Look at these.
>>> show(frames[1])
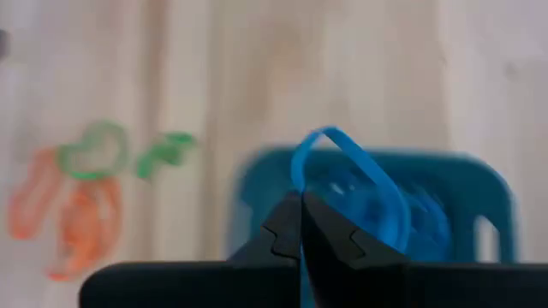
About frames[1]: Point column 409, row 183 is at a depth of 0.184 metres.
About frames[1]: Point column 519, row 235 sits 0.200 metres from the camera.
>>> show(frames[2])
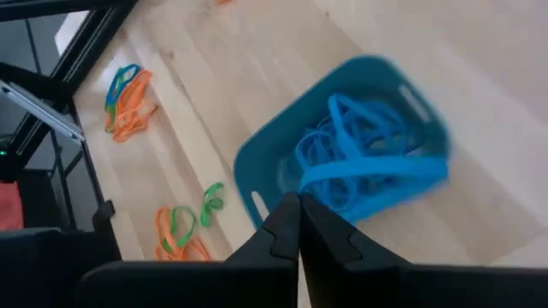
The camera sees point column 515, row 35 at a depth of 0.204 metres.
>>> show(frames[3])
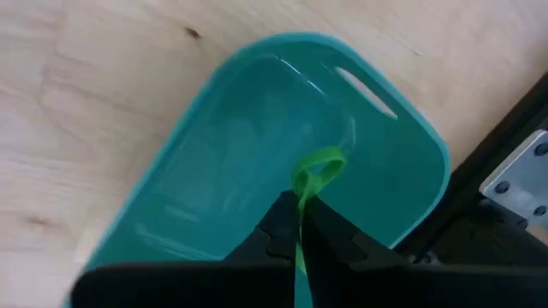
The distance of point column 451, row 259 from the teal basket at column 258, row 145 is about 0.147 metres.
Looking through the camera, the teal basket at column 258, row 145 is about 0.149 metres away.
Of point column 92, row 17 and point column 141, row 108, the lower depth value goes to point column 92, row 17.
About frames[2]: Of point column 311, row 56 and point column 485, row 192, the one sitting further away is point column 311, row 56.
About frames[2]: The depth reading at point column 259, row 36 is 0.325 metres.
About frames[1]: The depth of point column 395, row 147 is 0.218 metres.
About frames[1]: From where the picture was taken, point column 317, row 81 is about 0.232 metres away.
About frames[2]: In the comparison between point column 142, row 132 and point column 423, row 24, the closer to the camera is point column 423, row 24.
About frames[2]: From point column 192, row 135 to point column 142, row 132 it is 0.107 metres.
